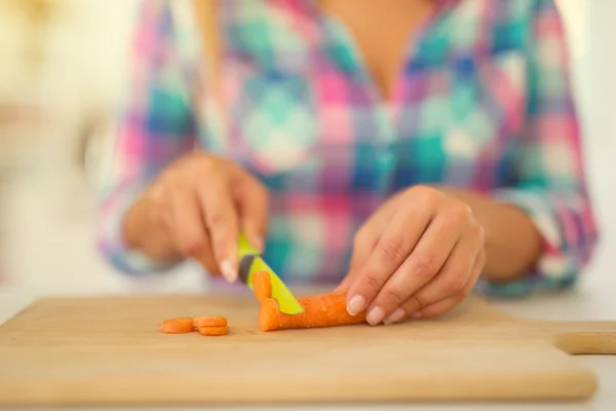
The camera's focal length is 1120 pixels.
(1) How wide do my fingers need to spread to hold the orange carrot at <310, 314>? No need to be exact.
Solution: around 19 millimeters
(2) How wide is the knife at <260, 265> where the fingers would close on it? No need to be exact.
Solution: around 20 millimeters
(3) please estimate depth for the knife at <260, 265>
No need to be exact.
Solution: around 749 millimeters
